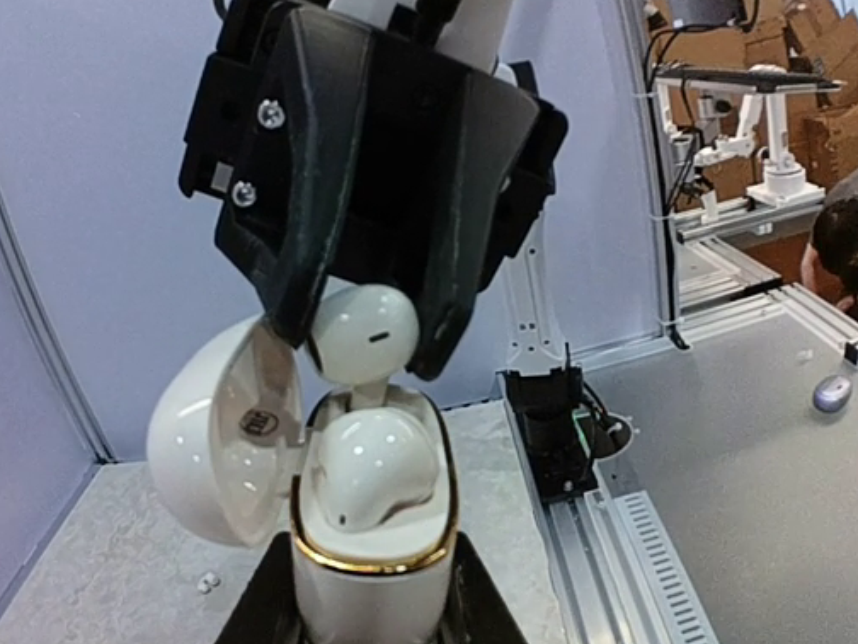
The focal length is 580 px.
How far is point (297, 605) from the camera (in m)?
0.07
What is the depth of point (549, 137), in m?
0.16
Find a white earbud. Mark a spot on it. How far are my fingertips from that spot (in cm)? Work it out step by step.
Where the fingertips would meet: at (370, 558), depth ~ 9.3 cm
White earbud: at (375, 471), depth ~ 6.7 cm
Forward = object depth - fingertip depth = 6.7 - 9.3 = -2.6 cm
Right of the fingertips ~ 0.1 cm
Down from the fingertips ~ -2.7 cm
Distance = sqrt(forward**2 + right**2 + down**2) = sqrt((-2.6)**2 + 0.1**2 + (-2.7)**2) = 3.7 cm
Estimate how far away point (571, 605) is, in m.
0.46
